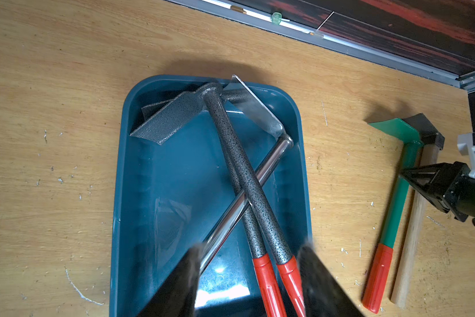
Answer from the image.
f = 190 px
- How much space is there between your fingertips and the speckled grey shaft @ column 251, row 186? (in millimetres) No need to be exact.
- About 154mm
